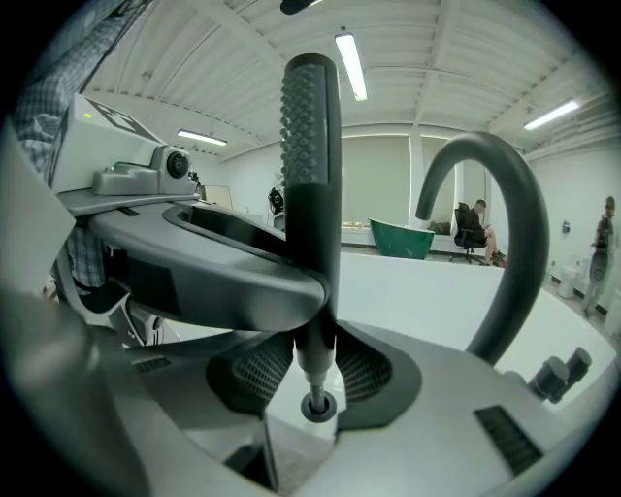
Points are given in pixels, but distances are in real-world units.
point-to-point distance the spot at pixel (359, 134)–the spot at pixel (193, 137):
13.0 feet
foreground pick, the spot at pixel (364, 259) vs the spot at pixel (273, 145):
The spot at pixel (364, 259)
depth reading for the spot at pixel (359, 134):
9.9 feet
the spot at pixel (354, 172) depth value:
11.2 feet
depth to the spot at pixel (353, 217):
12.3 feet
